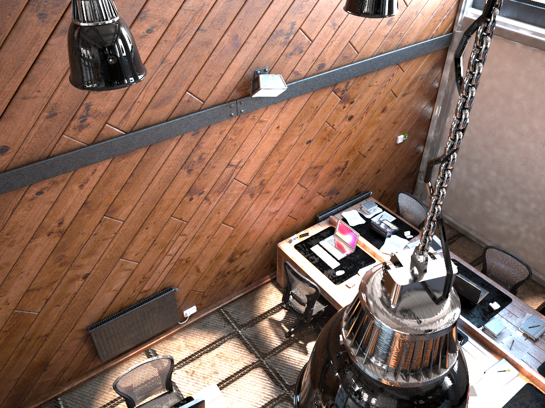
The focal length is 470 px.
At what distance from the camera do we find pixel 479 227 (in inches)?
283

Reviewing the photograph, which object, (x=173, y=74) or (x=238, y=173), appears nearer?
(x=173, y=74)

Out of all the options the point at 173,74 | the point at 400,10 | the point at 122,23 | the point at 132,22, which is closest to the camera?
the point at 122,23

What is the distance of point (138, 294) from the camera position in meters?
5.29

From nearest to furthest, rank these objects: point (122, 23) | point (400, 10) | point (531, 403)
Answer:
point (122, 23) < point (531, 403) < point (400, 10)

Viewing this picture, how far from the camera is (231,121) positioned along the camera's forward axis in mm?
4796

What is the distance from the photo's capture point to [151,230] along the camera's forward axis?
16.1ft

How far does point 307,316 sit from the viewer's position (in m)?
5.58

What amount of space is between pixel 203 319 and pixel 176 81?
10.6ft

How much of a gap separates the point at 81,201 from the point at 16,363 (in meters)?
1.91

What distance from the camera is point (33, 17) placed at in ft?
10.7

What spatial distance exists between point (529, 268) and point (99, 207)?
4742 millimetres

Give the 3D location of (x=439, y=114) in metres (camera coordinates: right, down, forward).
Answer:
(2.46, -1.32, 6.94)

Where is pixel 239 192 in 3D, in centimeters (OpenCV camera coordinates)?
(-38, -14, 540)

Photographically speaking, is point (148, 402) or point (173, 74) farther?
point (148, 402)

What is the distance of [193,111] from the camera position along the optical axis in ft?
14.6

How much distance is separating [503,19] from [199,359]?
5.56m

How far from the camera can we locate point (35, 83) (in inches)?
138

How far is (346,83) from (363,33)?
1.91ft

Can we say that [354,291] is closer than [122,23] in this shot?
No

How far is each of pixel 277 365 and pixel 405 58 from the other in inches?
161

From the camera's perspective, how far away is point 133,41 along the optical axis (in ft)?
8.78

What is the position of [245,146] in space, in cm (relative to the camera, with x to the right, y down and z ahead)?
(-29, -62, 509)
